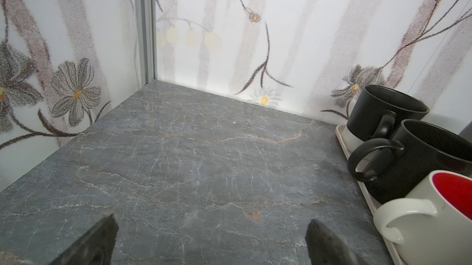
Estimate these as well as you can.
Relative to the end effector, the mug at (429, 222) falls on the right.
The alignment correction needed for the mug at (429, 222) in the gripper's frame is 21 cm to the right and 8 cm down.
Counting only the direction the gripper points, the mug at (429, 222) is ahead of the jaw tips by 6 cm.
